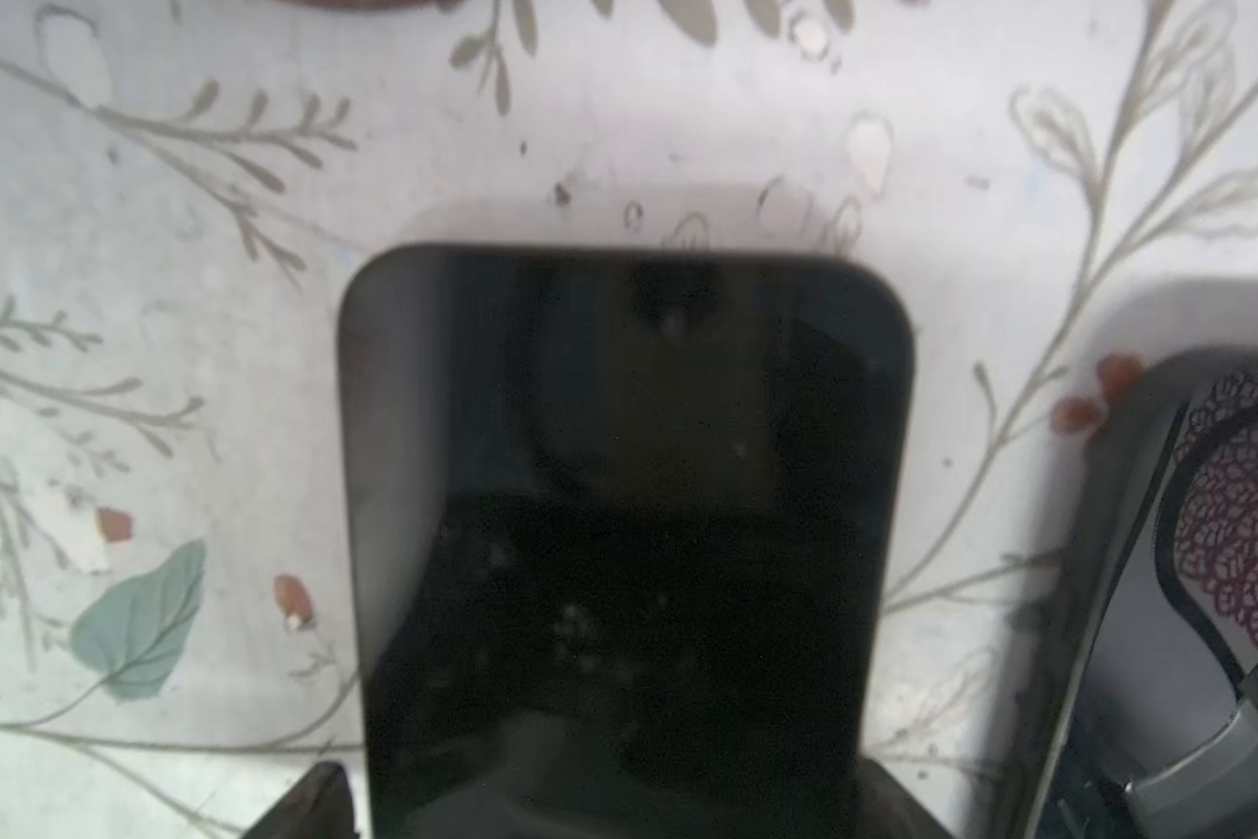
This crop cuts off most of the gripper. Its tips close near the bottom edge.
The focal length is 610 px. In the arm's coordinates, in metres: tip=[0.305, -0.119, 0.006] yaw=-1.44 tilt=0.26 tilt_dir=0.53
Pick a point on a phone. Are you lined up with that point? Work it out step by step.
Phone: pixel (618, 666)
Spot straight below the gripper: (594, 800)
Error right in the image ≈ 0.004 m
Error up in the image ≈ 0.023 m
Image right, in the arm's axes = (cos(yaw), sin(yaw)) = (cos(-1.44), sin(-1.44)) = (0.130, -0.991)
Image up, in the arm's axes = (-sin(yaw), cos(yaw)) = (0.991, 0.130)
Move = error right × image right + error up × image up = 0.004 × (0.130, -0.991) + 0.023 × (0.991, 0.130) = (0.023, -0.001) m
New position = tip + move = (0.305, -0.119) + (0.023, -0.001) = (0.328, -0.120) m
Distance to move = √(0.023² + (-0.001)²) = 0.023 m
Lined up (within 0.02 m)? 0.023 ≥ 0.02, so no
